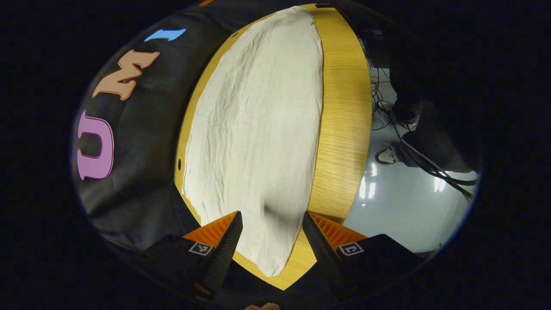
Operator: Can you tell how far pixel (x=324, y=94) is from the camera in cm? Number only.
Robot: 12.7
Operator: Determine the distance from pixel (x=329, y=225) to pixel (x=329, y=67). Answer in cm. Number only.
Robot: 19.0
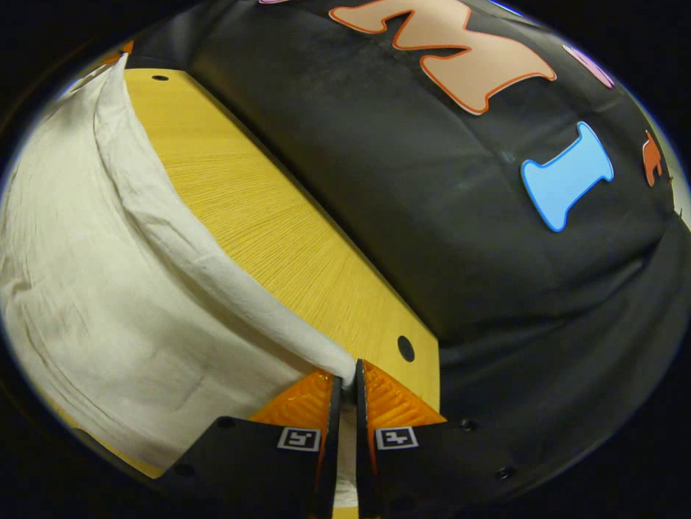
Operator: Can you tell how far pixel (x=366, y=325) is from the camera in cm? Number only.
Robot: 33.5
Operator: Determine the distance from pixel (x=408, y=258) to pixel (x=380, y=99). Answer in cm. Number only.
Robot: 33.1
